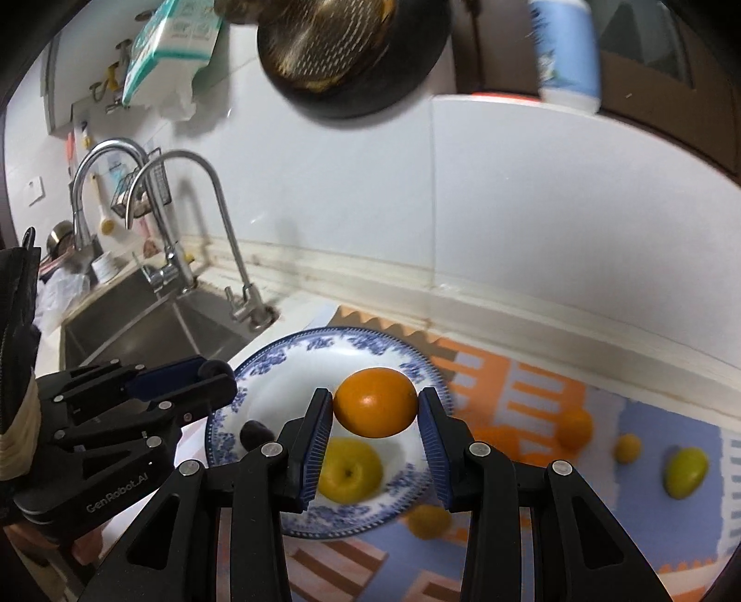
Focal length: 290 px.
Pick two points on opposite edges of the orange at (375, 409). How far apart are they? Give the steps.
Physical span ≈ 2.9 cm
Opposite edges: (375, 367), (375, 437)
Apparent span = 437 - 367 = 70 px
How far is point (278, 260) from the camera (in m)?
0.42
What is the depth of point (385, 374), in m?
0.11
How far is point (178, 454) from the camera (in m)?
0.20
